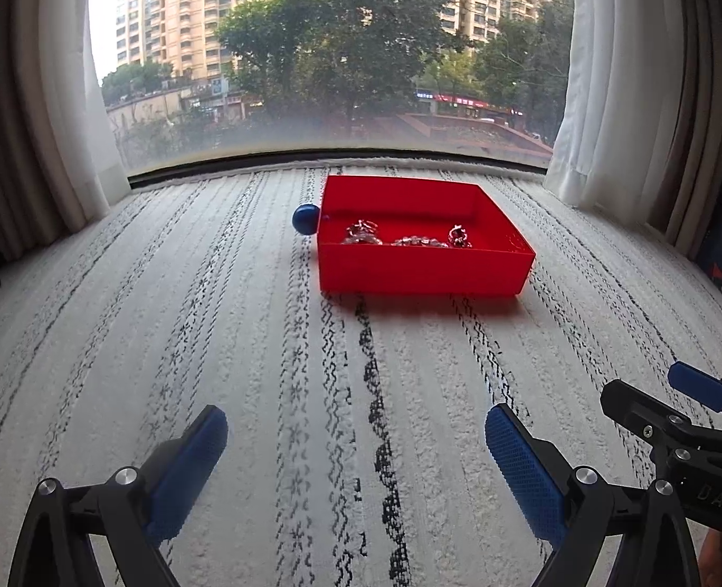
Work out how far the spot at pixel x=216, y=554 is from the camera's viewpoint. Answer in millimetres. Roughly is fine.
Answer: 122 millimetres
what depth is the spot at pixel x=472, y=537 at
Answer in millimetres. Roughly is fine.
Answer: 137 millimetres
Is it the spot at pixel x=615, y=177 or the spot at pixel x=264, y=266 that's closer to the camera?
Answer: the spot at pixel x=264, y=266
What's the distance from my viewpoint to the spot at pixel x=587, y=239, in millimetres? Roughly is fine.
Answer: 440 millimetres
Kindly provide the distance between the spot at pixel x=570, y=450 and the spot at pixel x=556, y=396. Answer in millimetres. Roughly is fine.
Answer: 48 millimetres
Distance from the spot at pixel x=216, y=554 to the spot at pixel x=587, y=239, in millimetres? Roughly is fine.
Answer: 605 millimetres
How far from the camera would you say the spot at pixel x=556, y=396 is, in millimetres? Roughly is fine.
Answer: 213 millimetres
